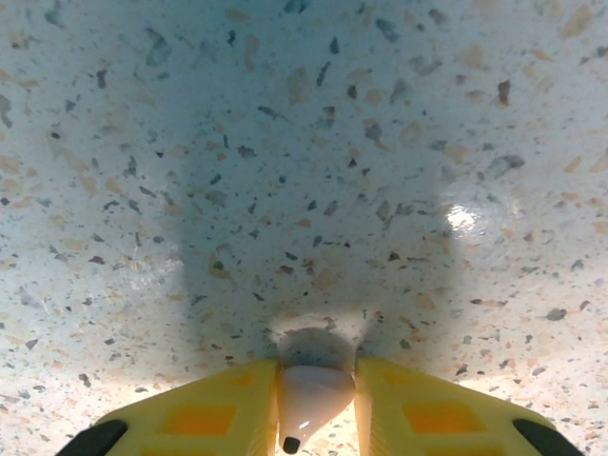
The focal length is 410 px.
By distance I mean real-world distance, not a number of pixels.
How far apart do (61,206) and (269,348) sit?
0.159 ft

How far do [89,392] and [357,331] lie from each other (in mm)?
65

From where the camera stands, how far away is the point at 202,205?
0.07 meters

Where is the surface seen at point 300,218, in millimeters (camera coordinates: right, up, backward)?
(-1, 2, -73)

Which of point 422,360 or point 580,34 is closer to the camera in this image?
point 580,34

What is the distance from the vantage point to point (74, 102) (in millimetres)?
64

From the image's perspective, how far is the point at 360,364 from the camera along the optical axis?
0.274ft

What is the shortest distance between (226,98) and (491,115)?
41 mm

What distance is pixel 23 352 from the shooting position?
9.1 cm

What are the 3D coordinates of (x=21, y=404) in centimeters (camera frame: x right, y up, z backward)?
(-6.9, -4.3, -10.0)

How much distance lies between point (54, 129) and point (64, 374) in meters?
0.06

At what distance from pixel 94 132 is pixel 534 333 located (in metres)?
0.09

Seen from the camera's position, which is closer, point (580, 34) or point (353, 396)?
point (580, 34)

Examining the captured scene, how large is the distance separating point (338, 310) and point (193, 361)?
3.5 centimetres

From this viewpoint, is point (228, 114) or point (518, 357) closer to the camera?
point (228, 114)

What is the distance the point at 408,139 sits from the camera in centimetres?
6.5

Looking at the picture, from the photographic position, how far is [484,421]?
6.2 centimetres

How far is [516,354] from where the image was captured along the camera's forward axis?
0.09 metres

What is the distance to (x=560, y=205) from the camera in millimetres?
70

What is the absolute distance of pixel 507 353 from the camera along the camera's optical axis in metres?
0.09

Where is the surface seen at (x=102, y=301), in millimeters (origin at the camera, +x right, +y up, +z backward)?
(-41, -15, -83)
